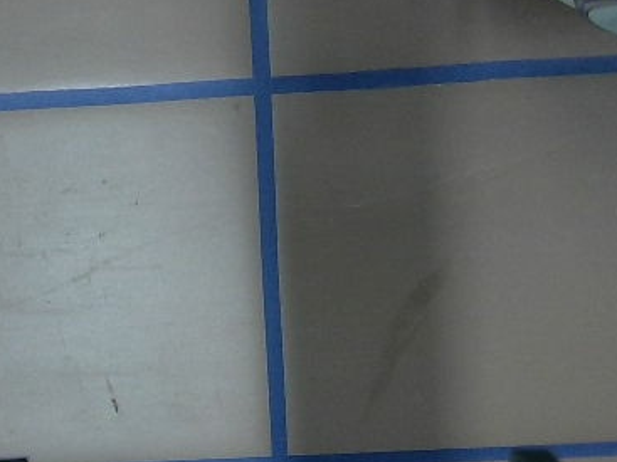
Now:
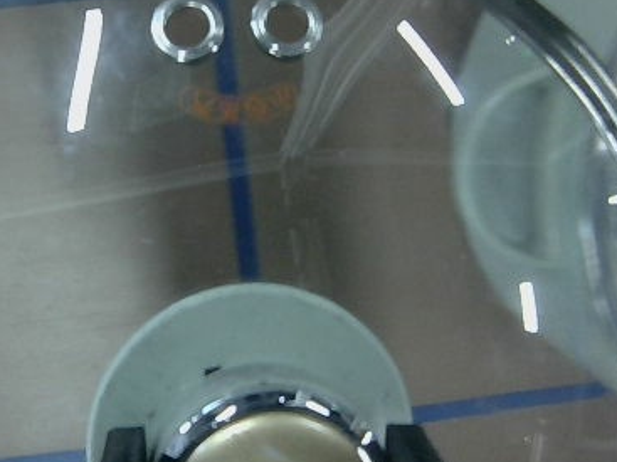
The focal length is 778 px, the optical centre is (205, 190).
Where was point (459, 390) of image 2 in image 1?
[458, 51]
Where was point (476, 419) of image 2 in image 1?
[473, 83]
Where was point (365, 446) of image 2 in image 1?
moved
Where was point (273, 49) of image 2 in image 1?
out of view
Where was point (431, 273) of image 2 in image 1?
out of view
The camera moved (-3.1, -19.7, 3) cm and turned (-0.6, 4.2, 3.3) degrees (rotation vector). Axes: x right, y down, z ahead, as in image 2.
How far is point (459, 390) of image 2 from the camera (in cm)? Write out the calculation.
Match in image 1: (458, 51)
Lens distortion: small
With the camera's turn undone = (458, 51) rotated by (0.6, -4.2, -3.3) degrees = (388, 33)
Parallax in y = 33 - 390 = -357 px
Pixels from centre = 33 - 190 = -157 px
Depth = (focal length * move down - pixels from centre * move ahead) / parallax = (778 * (-19.7) - (-157) * 3) / (-357) = (-15326.6 - (-471)) / (-357) = -14855.6 / (-357) = 41.6 cm
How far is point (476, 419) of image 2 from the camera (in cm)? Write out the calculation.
Match in image 1: (473, 83)
Lens distortion: small
With the camera's turn undone = (473, 83) rotated by (0.6, -4.2, -3.3) degrees = (404, 64)
Parallax in y = 64 - 419 = -355 px
Pixels from centre = 64 - 190 = -126 px
Depth = (focal length * move down - pixels from centre * move ahead) / parallax = (778 * (-19.7) - (-126) * 3) / (-355) = (-15326.6 - (-378)) / (-355) = -14948.6 / (-355) = 42.1 cm
